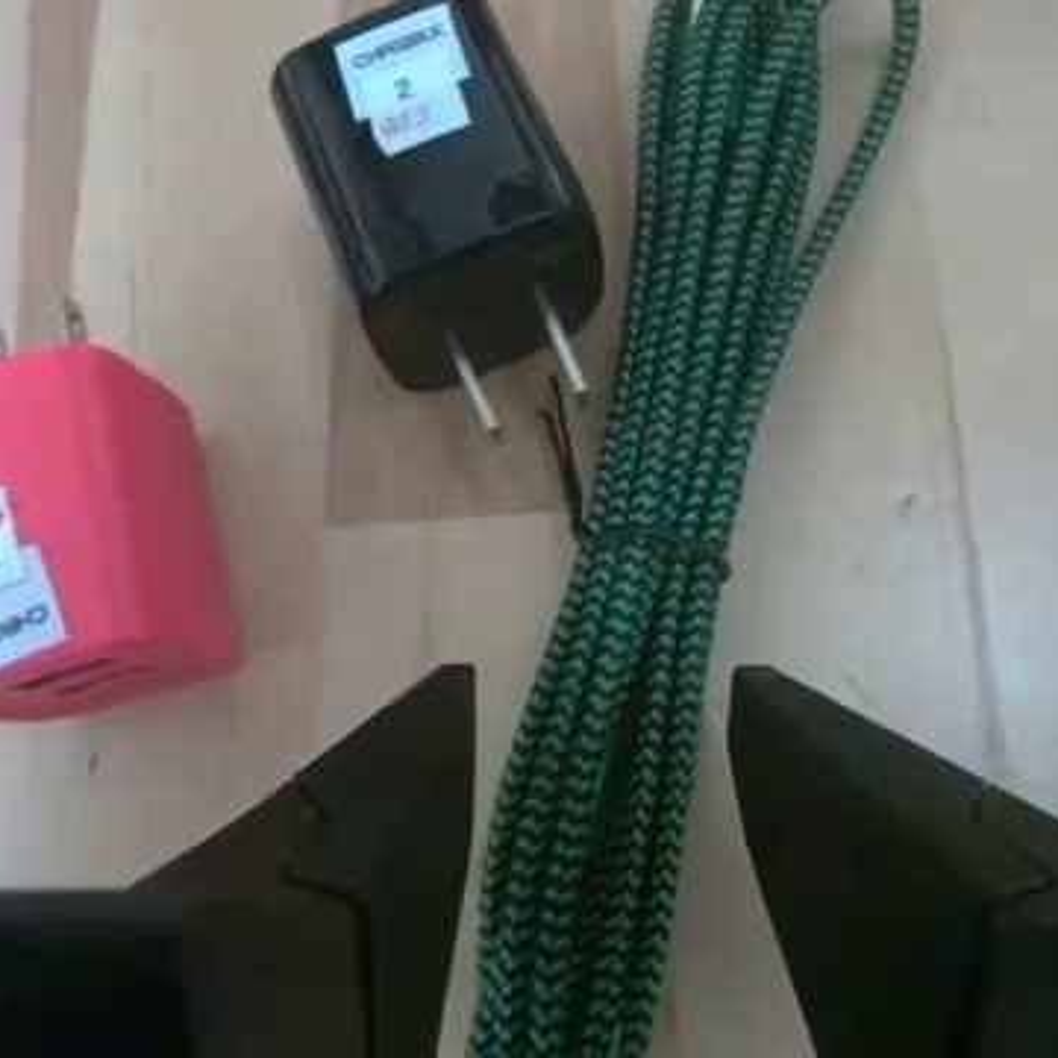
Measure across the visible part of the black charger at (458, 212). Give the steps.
Physical size ≈ 3.1 cm
Edge pixels: (338, 262), (572, 165)
Size in pixels = sqrt((572 - 338)^2 + (262 - 165)^2) = 253 px
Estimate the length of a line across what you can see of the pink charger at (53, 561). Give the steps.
Physical size ≈ 4.8 cm
Edge pixels: (18, 352), (79, 715)
Size in pixels = sqrt((79 - 18)^2 + (715 - 352)^2) = 368 px
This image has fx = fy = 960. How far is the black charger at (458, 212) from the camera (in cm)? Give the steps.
Distance from the camera = focal length * physical size / size in pixels = 960 * 3.1 / 253 = 11.8 cm
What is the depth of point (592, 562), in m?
0.12
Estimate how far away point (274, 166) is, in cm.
15.7
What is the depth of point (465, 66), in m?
0.12
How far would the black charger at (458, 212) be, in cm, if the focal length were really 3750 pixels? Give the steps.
Distance from the camera = focal length * physical size / size in pixels = 3750 * 3.1 / 253 = 45.9 cm
